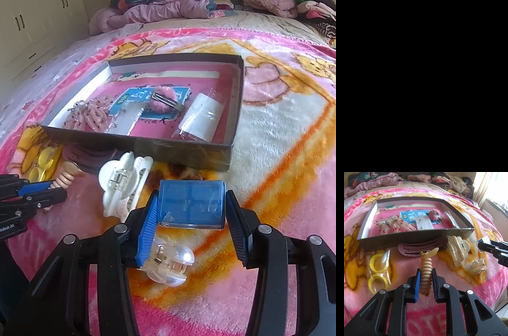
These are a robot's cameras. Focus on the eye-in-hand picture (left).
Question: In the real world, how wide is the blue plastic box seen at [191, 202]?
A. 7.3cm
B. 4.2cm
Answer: B. 4.2cm

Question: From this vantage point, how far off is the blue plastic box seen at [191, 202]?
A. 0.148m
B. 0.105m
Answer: B. 0.105m

